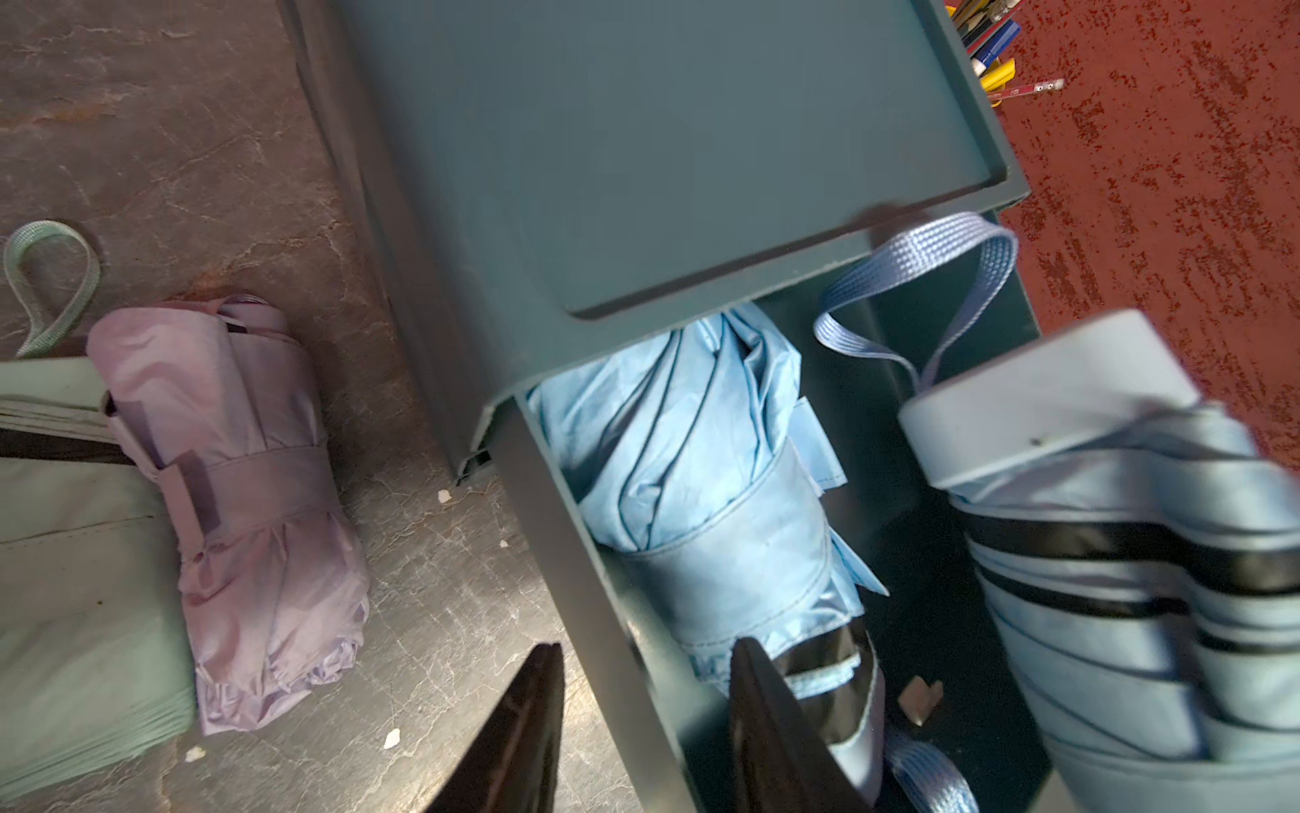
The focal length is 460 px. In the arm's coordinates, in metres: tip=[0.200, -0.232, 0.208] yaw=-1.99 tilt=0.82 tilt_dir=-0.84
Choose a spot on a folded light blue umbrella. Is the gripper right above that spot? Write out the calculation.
Folded light blue umbrella: at (709, 492)
Where the gripper would land: (511, 579)
Error right in the picture ≈ 0.012 m
Error up in the picture ≈ 0.032 m
Picture right, in the arm's axes = (cos(yaw), sin(yaw)) = (cos(-1.99), sin(-1.99)) = (-0.407, -0.913)
Picture up, in the arm's axes = (-sin(yaw), cos(yaw)) = (0.913, -0.407)
Move = error right * picture right + error up * picture up = 0.012 * (-0.407, -0.913) + 0.032 * (0.913, -0.407) = (0.024, -0.024) m
New position = tip + move = (0.200, -0.232) + (0.024, -0.024) = (0.224, -0.256) m
Distance to move = sqrt(0.024^2 + (-0.024)^2) = 0.034 m
Lined up (within 0.02 m)? 0.034 >= 0.02, so no
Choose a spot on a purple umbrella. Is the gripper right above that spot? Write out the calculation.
Purple umbrella: at (238, 506)
Where the gripper would land: (511, 579)
Error right in the picture ≈ -0.117 m
Error up in the picture ≈ 0.034 m
Picture right, in the arm's axes = (cos(yaw), sin(yaw)) = (cos(-1.99), sin(-1.99)) = (-0.407, -0.913)
Picture up, in the arm's axes = (-sin(yaw), cos(yaw)) = (0.913, -0.407)
Move = error right * picture right + error up * picture up = -0.117 * (-0.407, -0.913) + 0.034 * (0.913, -0.407) = (0.079, 0.093) m
New position = tip + move = (0.200, -0.232) + (0.079, 0.093) = (0.279, -0.139) m
Distance to move = sqrt(0.079^2 + 0.093^2) = 0.122 m
Lined up (within 0.02 m)? 0.122 >= 0.02, so no
